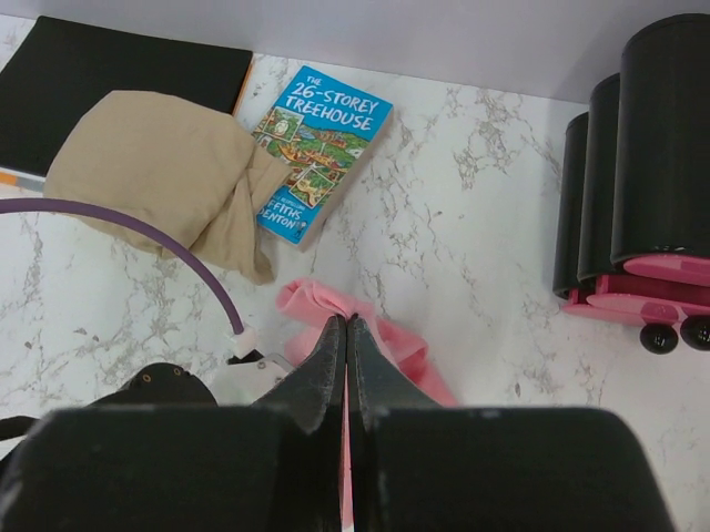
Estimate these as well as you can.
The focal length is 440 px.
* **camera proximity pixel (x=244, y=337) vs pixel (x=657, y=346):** Pixel (x=244, y=337).
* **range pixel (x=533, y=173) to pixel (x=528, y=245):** 87 millimeters.
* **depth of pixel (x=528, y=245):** 473 millimeters.
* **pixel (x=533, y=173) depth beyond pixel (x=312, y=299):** 341 millimeters.
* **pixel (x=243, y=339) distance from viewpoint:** 308 millimeters.
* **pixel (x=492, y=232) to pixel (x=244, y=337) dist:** 301 millimeters.
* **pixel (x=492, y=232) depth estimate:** 480 millimeters.
